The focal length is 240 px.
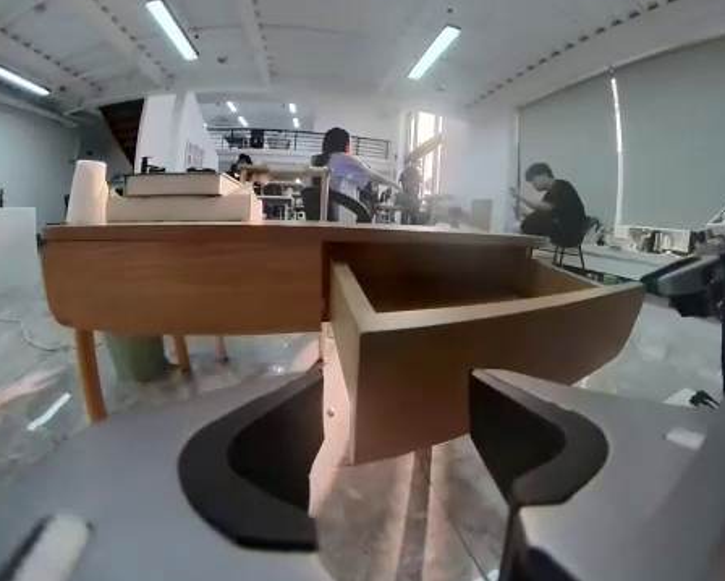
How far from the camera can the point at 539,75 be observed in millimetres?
2129

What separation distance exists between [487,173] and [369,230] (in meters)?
4.57

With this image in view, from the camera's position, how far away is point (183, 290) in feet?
0.84

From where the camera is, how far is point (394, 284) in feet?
1.06

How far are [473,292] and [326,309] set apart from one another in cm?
22.7

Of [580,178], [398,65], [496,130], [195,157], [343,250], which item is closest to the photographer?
[343,250]

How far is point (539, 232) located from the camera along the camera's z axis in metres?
1.82

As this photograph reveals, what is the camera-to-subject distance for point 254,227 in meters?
0.25

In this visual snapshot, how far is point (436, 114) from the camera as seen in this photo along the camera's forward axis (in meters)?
3.83

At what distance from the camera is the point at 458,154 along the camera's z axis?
444.6 centimetres

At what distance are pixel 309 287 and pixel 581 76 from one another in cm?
403.6

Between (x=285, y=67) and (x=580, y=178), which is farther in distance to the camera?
(x=285, y=67)

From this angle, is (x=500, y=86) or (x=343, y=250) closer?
(x=343, y=250)

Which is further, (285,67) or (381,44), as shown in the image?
(285,67)

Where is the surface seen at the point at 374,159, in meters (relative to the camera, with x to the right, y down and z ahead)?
(0.255, -3.392, 5.767)

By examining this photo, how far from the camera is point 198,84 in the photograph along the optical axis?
2934 mm

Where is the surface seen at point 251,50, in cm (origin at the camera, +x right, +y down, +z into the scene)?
(-173.0, -330.3, 239.9)

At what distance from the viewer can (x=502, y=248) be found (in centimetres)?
34.6

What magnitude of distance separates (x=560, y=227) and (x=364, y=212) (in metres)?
1.71

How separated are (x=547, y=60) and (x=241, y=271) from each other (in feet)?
14.40

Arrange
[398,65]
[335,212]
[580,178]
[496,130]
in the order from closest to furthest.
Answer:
[335,212] → [580,178] → [398,65] → [496,130]

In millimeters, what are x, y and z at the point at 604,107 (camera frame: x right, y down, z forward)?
(2875, -2129, 1568)

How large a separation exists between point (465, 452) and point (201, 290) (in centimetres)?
61.7
